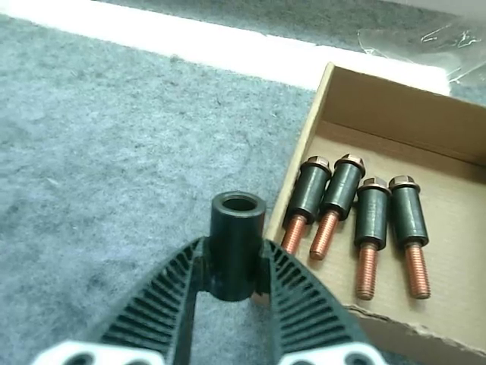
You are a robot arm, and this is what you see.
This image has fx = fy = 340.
1. Any idea how far the black sleeve at pixel (238,242) is from the box at pixel (395,115)?
A) 341 millimetres
B) 95 millimetres
C) 180 millimetres
D) 50 millimetres
C)
2. Ignore everything else; how wide is the black sleeve at pixel (238,242)?
18 millimetres.
3. Please estimate the real-world length of the black sleeve at pixel (238,242), taking its longest visible dimension.
A) 74 millimetres
B) 39 millimetres
B)
